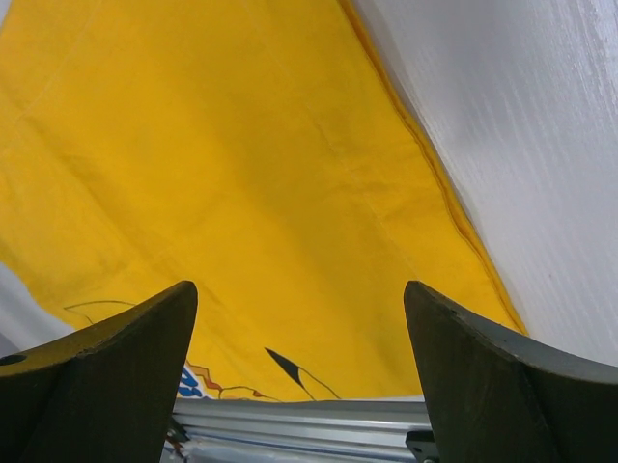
Input: Distance, the spot at (564, 332) to the spot at (414, 91) (cm)? Reply in plain English.
Output: Straight-line distance, the spot at (564, 332) to the spot at (414, 91): 16.7 centimetres.
Input: depth check: the spot at (414, 91) vs the spot at (11, 319), which is farther
Reply in plain English.
Output: Depth comparison of the spot at (414, 91) and the spot at (11, 319): the farther is the spot at (11, 319).
Input: is the camera less than 30 centimetres away from the spot at (326, 45)
Output: Yes
Input: Could you check which is nearer to the camera, the spot at (463, 166) or the spot at (201, 372)? Reply in plain English.
Output: In this photo, of the spot at (463, 166) and the spot at (201, 372), the one closer to the camera is the spot at (463, 166).
Input: Determine the distance from the spot at (201, 372) to the spot at (11, 319). [cm] Reply in plain English.
Output: A straight line from the spot at (201, 372) to the spot at (11, 319) would be 43.8 centimetres long.
